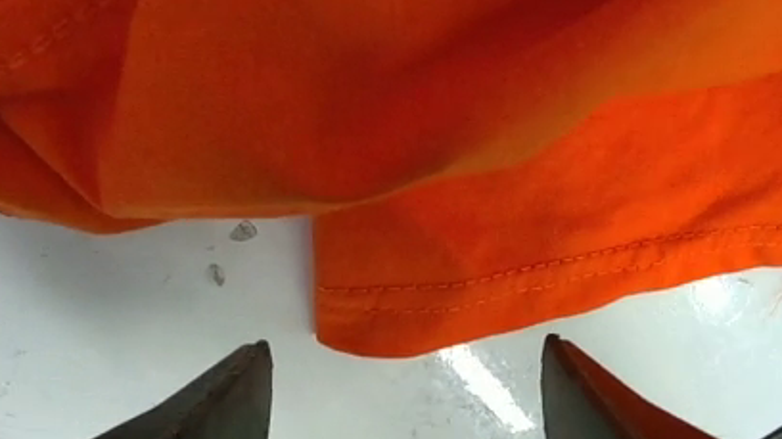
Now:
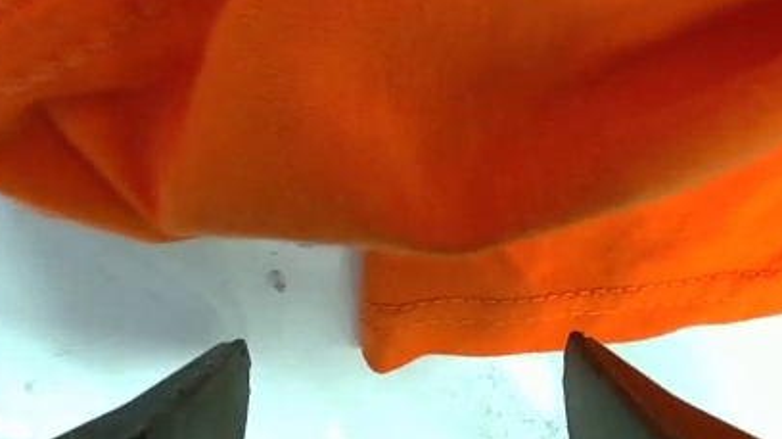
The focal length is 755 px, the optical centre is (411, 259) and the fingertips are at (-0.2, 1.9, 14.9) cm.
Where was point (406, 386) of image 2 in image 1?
[348, 373]
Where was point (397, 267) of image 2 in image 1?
[345, 255]
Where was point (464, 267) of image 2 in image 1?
[411, 253]
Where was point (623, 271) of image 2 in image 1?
[557, 244]
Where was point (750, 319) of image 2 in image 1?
[681, 284]
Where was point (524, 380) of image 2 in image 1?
[458, 364]
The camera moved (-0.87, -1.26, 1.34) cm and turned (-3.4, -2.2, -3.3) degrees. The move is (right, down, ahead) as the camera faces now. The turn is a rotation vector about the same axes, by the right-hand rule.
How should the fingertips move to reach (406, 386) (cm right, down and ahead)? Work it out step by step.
In image 1: (348, 373)
Lens distortion: small
With the camera's turn undone = (348, 373) rotated by (3.4, 2.2, 3.3) degrees = (372, 324)
Shift in y = 324 - 386 = -62 px
Pixels from centre = 324 - 259 = 65 px
Depth = (focal length * move down - pixels from centre * move ahead) / shift = (755 * (-1.26) - 65 * 1.34) / (-62) = (-951.3 - 87.1) / (-62) = -1038.4 / (-62) = 16.7 cm
Right of the camera = (x - centre x) * depth / focal length = (406 - 411) * 16.7 / 755 = -0.1 cm
Down from the camera = (y - centre y) * depth / focal length = (386 - 259) * 16.7 / 755 = 2.8 cm
From the fingertips = (right, down, depth) - fingertips = (-0.1, 2.8, 16.7) - (-0.2, 1.9, 14.9) = (0.1, 0.9, 1.8) cm
Between the fingers? no
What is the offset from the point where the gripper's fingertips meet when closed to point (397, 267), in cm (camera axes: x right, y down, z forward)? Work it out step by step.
In image 1: (345, 255)
Lens distortion: small
With the camera's turn undone = (345, 255) rotated by (3.4, 2.2, 3.3) degrees = (376, 207)
Shift in y = 207 - 267 = -60 px
Pixels from centre = 207 - 259 = -52 px
Depth = (focal length * move down - pixels from centre * move ahead) / shift = (755 * (-1.26) - (-52) * 1.34) / (-60) = (-951.3 - (-69.68)) / (-60) = -881.62 / (-60) = 14.7 cm
Right of the camera = (x - centre x) * depth / focal length = (397 - 411) * 14.7 / 755 = -0.3 cm
Down from the camera = (y - centre y) * depth / focal length = (267 - 259) * 14.7 / 755 = 0.2 cm
From the fingertips = (right, down, depth) - fingertips = (-0.3, 0.2, 14.7) - (-0.2, 1.9, 14.9) = (-0.1, -1.7, -0.2) cm
Between the fingers? maybe
